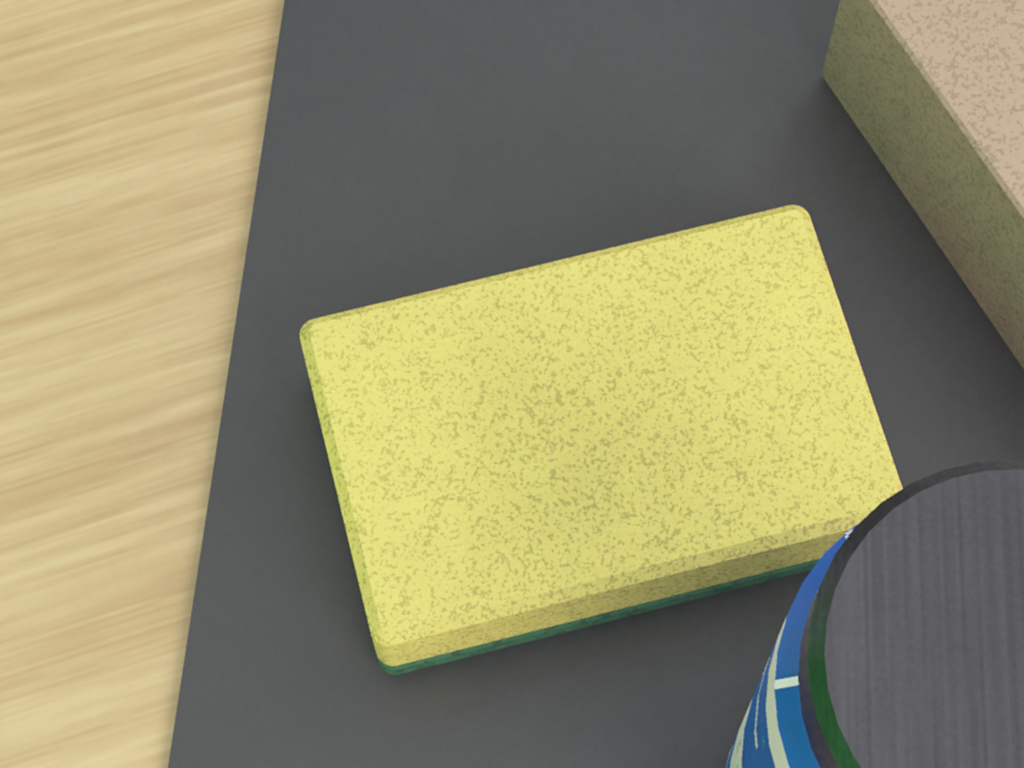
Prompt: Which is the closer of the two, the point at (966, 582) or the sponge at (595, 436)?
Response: That's the point at (966, 582).

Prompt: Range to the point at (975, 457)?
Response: Roughly 42.5 cm.

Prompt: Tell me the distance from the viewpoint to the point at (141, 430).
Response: I'd say 43.1 cm.

